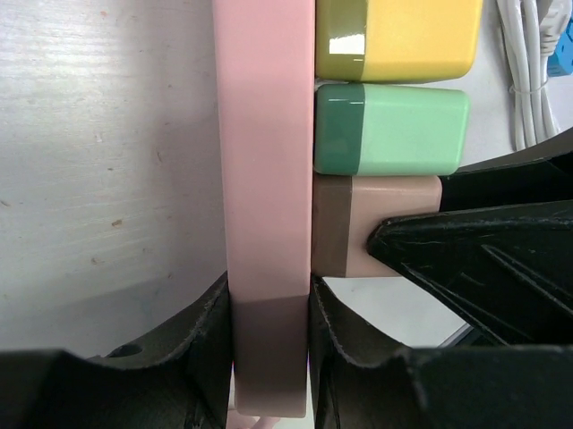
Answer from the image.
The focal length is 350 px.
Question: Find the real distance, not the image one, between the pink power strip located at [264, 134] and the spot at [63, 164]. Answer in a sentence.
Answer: The estimated distance from the spot at [63, 164] to the pink power strip located at [264, 134] is 7.1cm.

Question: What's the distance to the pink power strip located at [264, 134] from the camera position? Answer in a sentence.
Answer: The pink power strip located at [264, 134] has a depth from the camera of 9.7cm.

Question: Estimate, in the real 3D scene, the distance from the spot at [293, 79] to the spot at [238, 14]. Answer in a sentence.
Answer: The segment joining the spot at [293, 79] and the spot at [238, 14] has a length of 2.1cm.

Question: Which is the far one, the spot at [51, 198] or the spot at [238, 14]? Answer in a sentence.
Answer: Of the spot at [51, 198] and the spot at [238, 14], the one farther from the camera is the spot at [51, 198].

